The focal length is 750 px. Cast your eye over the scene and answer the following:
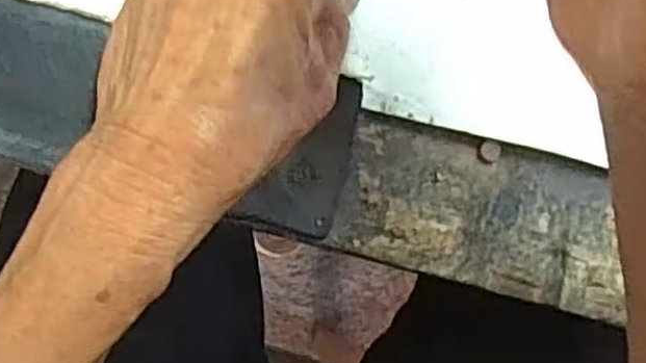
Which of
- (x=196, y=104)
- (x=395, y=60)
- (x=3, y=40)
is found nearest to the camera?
(x=196, y=104)

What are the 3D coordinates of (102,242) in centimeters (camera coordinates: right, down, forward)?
(-6.0, 1.7, 19.6)

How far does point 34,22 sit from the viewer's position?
0.225m

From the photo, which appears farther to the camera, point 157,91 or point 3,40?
point 3,40

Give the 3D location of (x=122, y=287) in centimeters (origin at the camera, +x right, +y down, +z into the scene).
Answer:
(-5.5, 2.9, 19.8)

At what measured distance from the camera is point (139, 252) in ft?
0.646

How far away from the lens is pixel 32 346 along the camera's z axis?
195 millimetres

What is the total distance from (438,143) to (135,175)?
130 millimetres

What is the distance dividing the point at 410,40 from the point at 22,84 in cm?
14.3

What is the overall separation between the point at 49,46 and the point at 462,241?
165 millimetres

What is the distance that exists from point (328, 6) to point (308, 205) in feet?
0.219

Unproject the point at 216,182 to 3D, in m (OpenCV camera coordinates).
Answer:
(-0.030, 0.000, 0.202)

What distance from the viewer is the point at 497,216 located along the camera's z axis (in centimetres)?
29.7

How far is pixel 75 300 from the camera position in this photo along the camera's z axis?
0.195 metres

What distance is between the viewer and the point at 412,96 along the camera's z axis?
0.919ft

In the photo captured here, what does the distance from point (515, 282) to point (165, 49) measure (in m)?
0.166

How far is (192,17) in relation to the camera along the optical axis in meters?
0.198

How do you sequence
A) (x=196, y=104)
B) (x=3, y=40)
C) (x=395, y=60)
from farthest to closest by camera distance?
(x=395, y=60), (x=3, y=40), (x=196, y=104)

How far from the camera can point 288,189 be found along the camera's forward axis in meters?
0.255

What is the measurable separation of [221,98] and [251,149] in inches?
0.67

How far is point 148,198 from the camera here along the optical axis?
198mm

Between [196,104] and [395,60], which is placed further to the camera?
[395,60]
